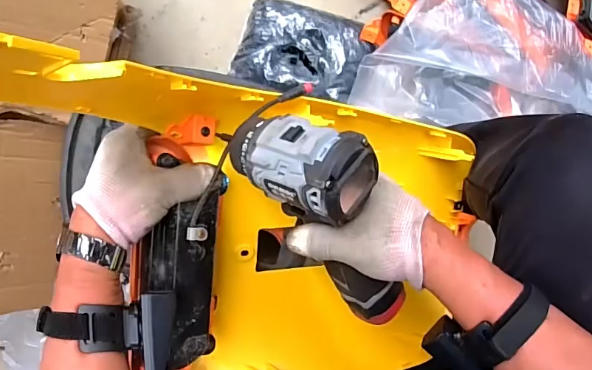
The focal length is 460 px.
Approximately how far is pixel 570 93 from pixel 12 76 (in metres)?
0.741

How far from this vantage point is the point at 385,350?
0.529 meters

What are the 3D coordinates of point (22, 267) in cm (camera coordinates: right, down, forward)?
(-34.8, 9.6, 49.7)

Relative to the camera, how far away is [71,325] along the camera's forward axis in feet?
0.959

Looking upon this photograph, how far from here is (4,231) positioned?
1.533ft

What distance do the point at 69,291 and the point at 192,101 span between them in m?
0.194

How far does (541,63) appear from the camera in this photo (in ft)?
2.056

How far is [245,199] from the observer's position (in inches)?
18.49

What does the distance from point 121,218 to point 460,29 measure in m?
0.573

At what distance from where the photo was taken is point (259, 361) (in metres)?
0.499

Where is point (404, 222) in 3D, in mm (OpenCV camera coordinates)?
(78, 26, 321)

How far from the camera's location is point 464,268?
315 millimetres

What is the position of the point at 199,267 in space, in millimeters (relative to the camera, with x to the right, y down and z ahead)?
(-82, 70, 377)

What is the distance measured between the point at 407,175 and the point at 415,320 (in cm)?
20.0

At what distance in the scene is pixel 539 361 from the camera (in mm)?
280

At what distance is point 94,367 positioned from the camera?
28.5cm
